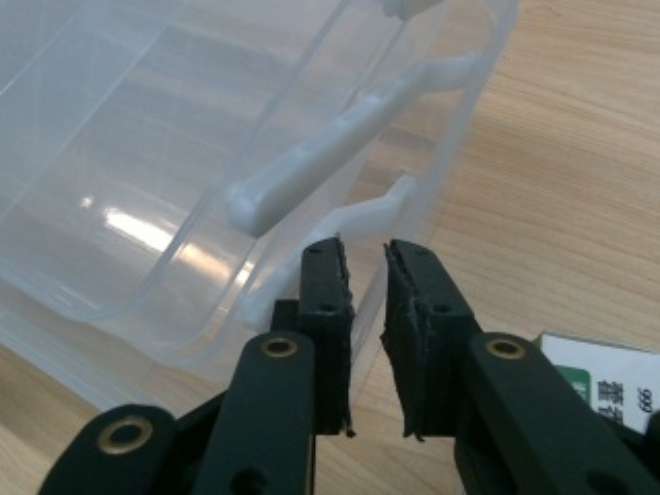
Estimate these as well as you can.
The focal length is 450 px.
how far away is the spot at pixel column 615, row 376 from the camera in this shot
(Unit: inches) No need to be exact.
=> 4 in
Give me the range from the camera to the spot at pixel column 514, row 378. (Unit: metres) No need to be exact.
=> 0.06 m
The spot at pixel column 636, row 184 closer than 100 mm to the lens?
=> no
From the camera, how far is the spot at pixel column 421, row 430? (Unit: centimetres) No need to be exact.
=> 8 cm
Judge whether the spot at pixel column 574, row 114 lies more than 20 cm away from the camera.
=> yes
